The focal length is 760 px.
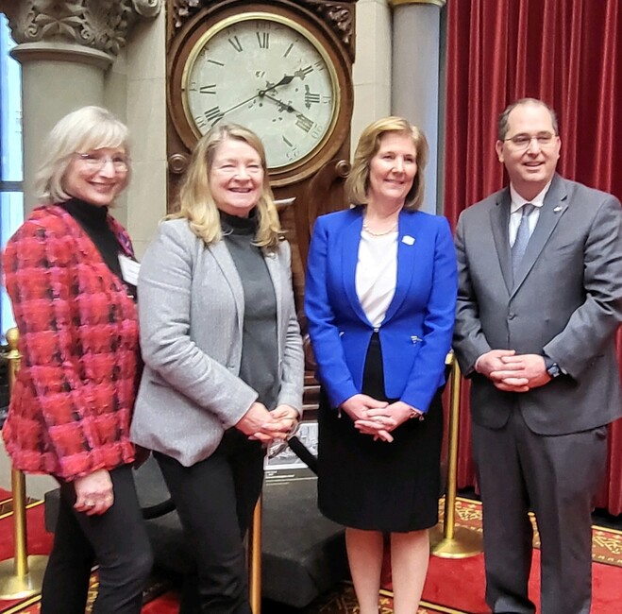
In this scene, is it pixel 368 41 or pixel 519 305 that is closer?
pixel 519 305

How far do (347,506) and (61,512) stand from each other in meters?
0.67

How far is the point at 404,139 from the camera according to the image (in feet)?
5.97

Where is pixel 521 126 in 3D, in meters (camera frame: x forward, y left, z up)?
(1.80, -0.50, 0.43)

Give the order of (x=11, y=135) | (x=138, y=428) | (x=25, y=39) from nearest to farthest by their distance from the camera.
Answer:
(x=138, y=428), (x=25, y=39), (x=11, y=135)

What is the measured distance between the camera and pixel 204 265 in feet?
5.19

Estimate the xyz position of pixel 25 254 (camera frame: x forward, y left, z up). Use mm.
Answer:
(1447, 546, 100)

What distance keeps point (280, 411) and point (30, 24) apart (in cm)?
198

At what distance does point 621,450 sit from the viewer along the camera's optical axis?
3.08m

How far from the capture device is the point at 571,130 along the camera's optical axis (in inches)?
119

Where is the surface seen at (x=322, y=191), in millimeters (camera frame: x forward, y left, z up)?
(2934, -44, 449)

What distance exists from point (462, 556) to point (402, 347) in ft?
3.93

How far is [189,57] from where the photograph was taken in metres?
2.86

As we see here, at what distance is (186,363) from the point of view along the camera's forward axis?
59.9 inches

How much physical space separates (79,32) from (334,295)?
5.51ft

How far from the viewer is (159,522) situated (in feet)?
7.59

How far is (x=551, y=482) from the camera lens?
181cm

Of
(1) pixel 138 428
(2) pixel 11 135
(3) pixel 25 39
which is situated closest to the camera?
(1) pixel 138 428

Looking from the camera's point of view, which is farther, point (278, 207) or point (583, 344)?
point (278, 207)

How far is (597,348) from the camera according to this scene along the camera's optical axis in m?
1.77

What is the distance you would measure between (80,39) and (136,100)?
1.02 feet

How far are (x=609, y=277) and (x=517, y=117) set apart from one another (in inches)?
17.2

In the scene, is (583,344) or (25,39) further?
(25,39)
